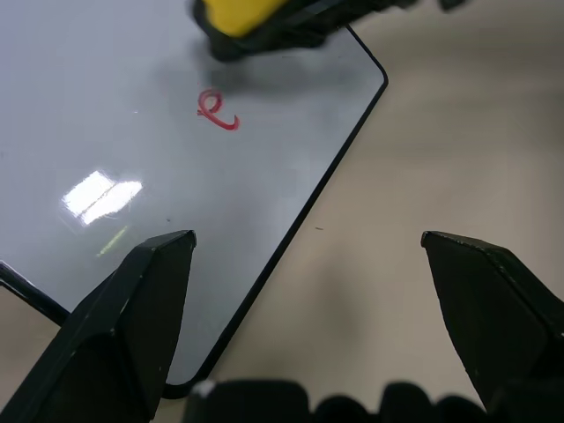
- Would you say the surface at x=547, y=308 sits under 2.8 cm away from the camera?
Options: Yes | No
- No
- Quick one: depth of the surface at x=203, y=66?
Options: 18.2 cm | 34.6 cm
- 18.2 cm
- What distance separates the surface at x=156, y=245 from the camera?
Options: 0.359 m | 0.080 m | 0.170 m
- 0.080 m
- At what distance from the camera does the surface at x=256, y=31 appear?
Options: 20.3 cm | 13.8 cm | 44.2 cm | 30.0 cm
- 13.8 cm
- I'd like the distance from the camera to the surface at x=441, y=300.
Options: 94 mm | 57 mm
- 94 mm
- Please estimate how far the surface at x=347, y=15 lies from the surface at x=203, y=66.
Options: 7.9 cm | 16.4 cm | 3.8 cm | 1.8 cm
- 7.9 cm
